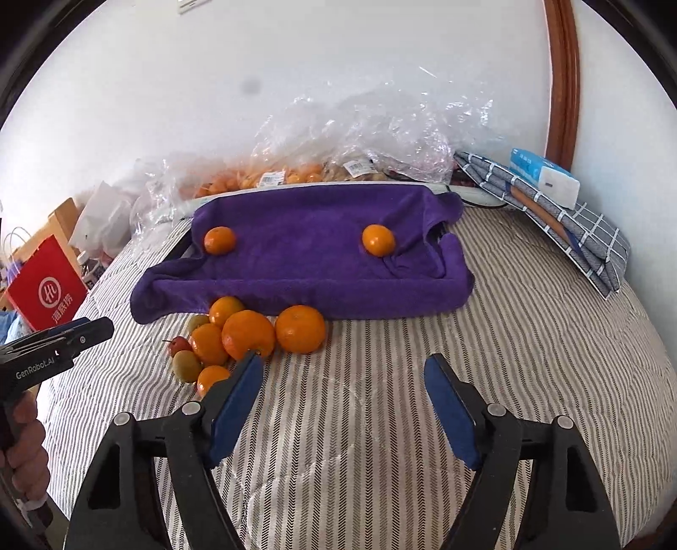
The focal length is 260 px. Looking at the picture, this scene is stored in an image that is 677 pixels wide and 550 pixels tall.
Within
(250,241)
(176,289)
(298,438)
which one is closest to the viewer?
(298,438)

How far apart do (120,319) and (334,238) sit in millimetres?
301

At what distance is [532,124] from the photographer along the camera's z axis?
39.0cm

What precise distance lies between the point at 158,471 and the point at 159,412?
5.3 centimetres

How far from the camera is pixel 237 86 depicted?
0.38 m

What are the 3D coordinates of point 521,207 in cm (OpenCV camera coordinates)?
(24.6, -11.2, 28.9)

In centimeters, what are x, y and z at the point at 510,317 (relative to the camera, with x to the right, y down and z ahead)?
(15.6, 2.8, 20.8)

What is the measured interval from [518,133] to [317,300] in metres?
0.59

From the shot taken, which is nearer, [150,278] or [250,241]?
[150,278]

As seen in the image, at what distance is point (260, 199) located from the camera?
1.198 ft

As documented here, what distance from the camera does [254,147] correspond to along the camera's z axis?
0.45 metres

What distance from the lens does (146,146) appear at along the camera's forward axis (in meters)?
0.45

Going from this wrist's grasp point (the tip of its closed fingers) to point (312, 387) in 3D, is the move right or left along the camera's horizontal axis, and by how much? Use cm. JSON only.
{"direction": "left", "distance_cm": 2.4}

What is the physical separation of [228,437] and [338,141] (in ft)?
1.56

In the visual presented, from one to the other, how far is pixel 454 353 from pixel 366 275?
11.2cm

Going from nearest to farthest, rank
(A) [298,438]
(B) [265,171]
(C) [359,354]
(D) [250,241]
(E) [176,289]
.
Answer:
(A) [298,438] < (C) [359,354] < (E) [176,289] < (D) [250,241] < (B) [265,171]

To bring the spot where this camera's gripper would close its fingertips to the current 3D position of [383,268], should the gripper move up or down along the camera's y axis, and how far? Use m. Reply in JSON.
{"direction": "up", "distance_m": 0.056}

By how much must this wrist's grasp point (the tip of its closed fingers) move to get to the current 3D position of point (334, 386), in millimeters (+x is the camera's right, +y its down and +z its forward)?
(-8, 35, 51)

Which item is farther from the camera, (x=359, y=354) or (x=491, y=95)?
(x=491, y=95)

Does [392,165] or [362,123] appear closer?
[392,165]

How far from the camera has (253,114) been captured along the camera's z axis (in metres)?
0.43

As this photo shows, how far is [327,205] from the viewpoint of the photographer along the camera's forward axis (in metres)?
0.36

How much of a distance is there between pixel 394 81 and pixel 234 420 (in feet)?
1.67

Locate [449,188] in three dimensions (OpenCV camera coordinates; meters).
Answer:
(0.160, -0.151, 0.351)

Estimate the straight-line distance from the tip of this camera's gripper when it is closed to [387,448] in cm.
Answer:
7.3

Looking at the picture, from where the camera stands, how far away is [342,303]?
0.21 m

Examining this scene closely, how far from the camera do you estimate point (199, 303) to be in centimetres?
23.4
